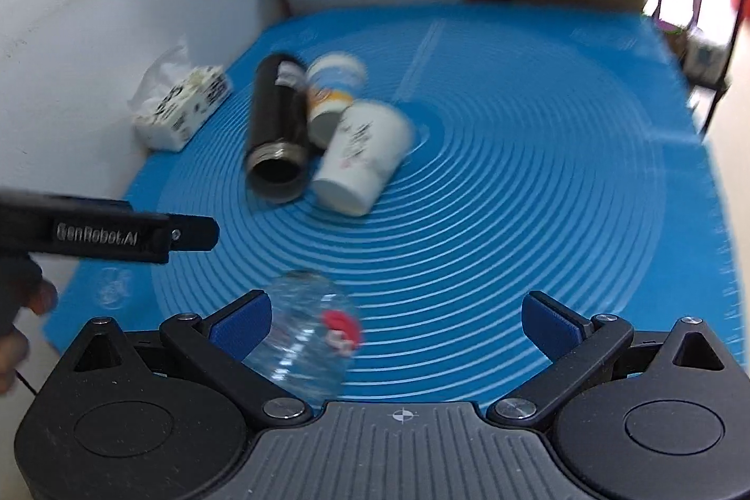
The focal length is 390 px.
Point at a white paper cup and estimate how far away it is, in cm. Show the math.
Position in the image: (373, 136)
Edge pixels: (339, 212), (388, 105)
Size in the image = sqrt((388 - 339)^2 + (212 - 105)^2) = 118 px
Actual size: about 9.8 cm
Distance from the camera = focal length * actual size / size in the image = 390 * 9.8 / 118 = 32.4 cm
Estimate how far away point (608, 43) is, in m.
0.45
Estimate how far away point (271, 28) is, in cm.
67.8
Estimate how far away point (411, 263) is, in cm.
29.3
